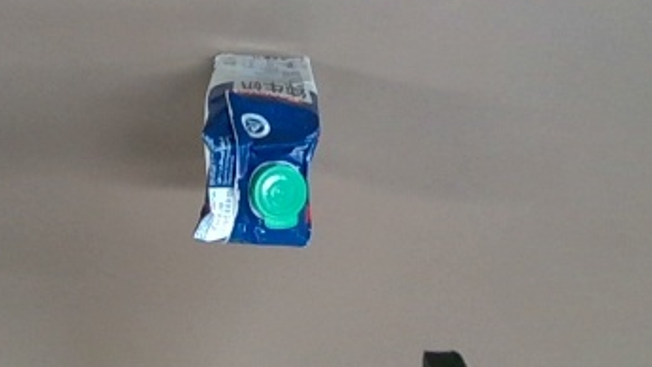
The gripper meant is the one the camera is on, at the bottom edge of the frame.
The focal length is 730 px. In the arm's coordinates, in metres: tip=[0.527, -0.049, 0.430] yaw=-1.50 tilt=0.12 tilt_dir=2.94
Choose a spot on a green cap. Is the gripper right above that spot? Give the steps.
Green cap: pixel (278, 195)
Going straight down, the gripper lands at: (247, 92)
Offset right in the picture ~ 0.018 m
Offset up in the picture ~ -0.047 m
Picture right, in the arm's axes = (cos(yaw), sin(yaw)) = (cos(-1.50), sin(-1.50)) = (0.071, -0.997)
Picture up, in the arm's axes = (-sin(yaw), cos(yaw)) = (0.997, 0.071)
Move = offset right * picture right + offset up * picture up = 0.018 * (0.071, -0.997) + (-0.047) * (0.997, 0.071) = (-0.046, -0.021) m
Goal = tip + move = (0.527, -0.049) + (-0.046, -0.021) = (0.481, -0.070) m
Distance to move = sqrt((-0.046)**2 + (-0.021)**2) = 0.051 m
Lined up (within 0.02 m)? 0.051 >= 0.02, so no
